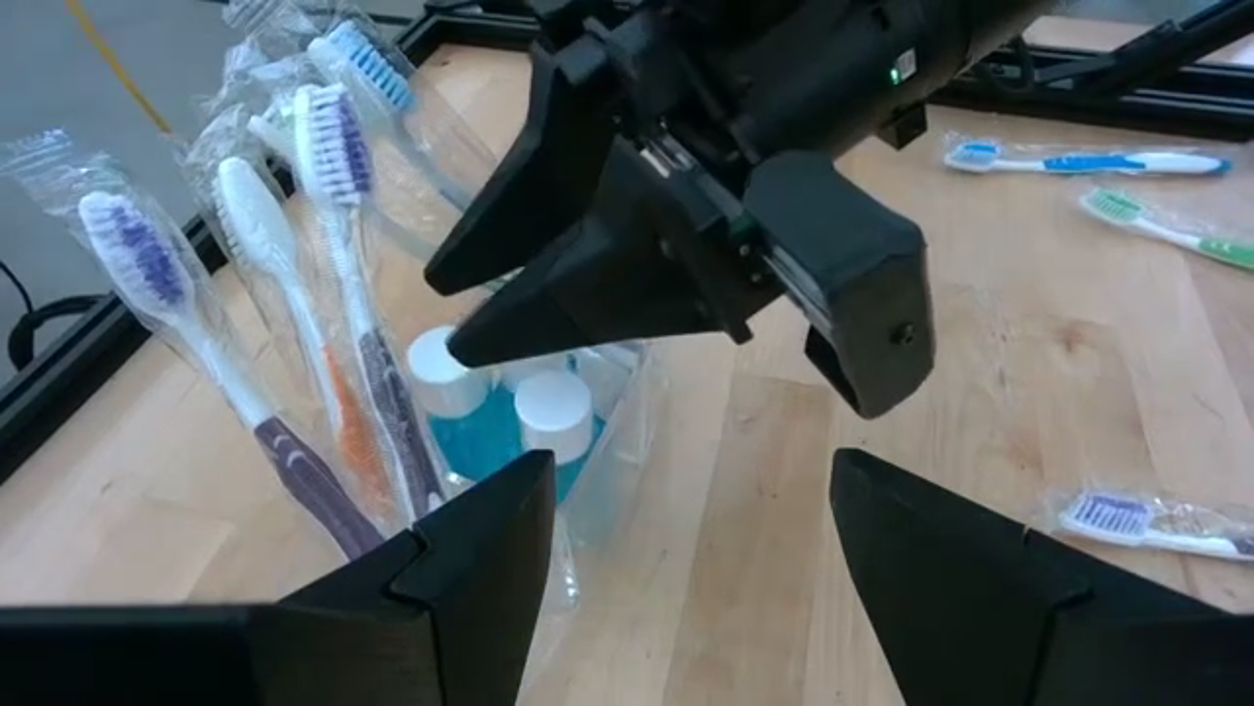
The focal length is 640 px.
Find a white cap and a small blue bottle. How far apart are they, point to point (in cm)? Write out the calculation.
White cap: pixel (555, 399), depth ~ 18.2 cm
Small blue bottle: pixel (467, 404), depth ~ 19.7 cm
Gap in the image plane ~ 2.9 cm
Depth gap = 19.7 - 18.2 = 1.5 cm
Distance = sqrt(gap in the image plane**2 + depth gap**2) = sqrt(2.9**2 + 1.5**2) = 3.3 cm
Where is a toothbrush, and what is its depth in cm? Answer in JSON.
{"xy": [149, 275], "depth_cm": 14.3}
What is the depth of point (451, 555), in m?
0.068
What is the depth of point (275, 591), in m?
0.244
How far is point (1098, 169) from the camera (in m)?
0.406
